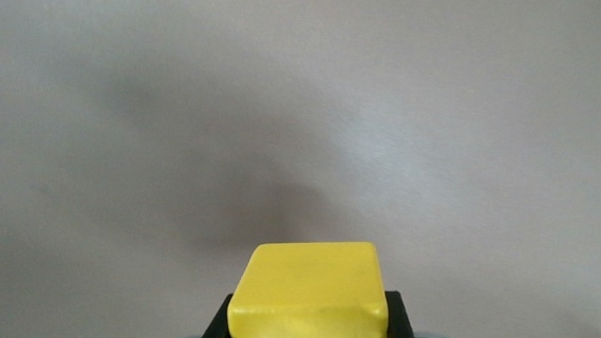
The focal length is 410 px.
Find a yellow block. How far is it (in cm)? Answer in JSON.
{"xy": [308, 304], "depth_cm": 12.5}
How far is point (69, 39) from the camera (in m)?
0.251
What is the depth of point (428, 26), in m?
0.267
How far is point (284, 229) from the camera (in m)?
0.271
